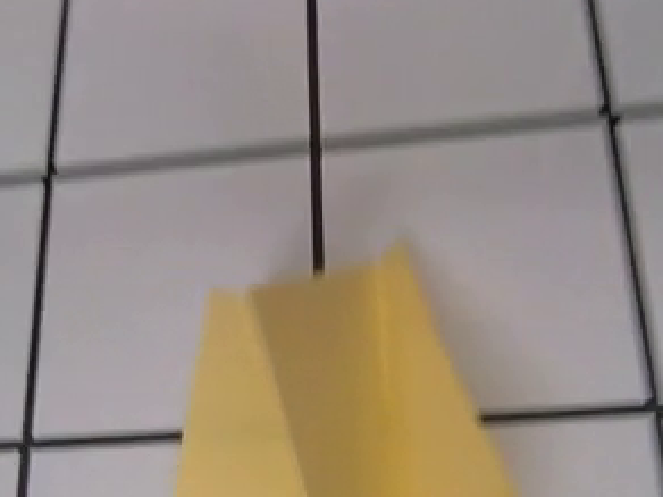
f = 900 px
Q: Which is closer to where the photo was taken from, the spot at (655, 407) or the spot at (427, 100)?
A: spot at (655, 407)
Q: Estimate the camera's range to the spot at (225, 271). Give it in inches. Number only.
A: 12.0
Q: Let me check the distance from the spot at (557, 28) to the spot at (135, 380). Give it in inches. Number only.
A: 7.5
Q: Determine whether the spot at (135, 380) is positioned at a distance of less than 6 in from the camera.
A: no
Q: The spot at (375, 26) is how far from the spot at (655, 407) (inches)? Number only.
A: 6.5
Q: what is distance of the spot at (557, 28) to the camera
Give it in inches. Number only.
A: 12.7
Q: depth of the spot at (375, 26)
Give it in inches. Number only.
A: 13.1
